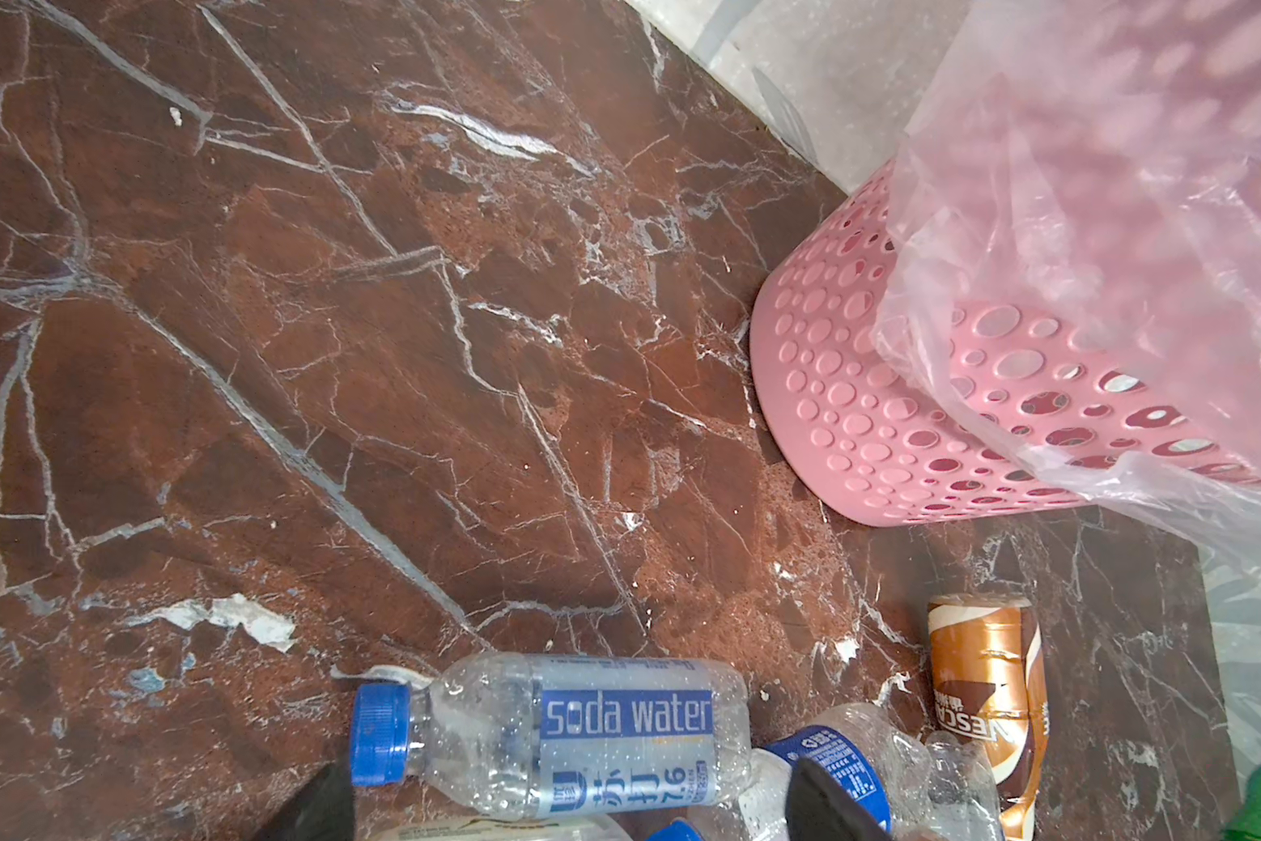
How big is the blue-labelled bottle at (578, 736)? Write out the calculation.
Actual size ~ 15.6 cm
Opposite edges: (352, 736), (748, 736)
Apparent size = 748 - 352 = 396 px
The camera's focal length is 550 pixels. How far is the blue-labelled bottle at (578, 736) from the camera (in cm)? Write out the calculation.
Distance from the camera = focal length * actual size / apparent size = 550 * 15.6 / 396 = 21.7 cm
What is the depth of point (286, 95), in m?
0.272
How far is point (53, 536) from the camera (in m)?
0.193
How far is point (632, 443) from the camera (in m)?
0.314
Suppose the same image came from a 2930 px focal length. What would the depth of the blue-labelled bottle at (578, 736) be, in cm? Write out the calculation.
Distance from the camera = focal length * actual size / apparent size = 2930 * 15.6 / 396 = 115.4 cm
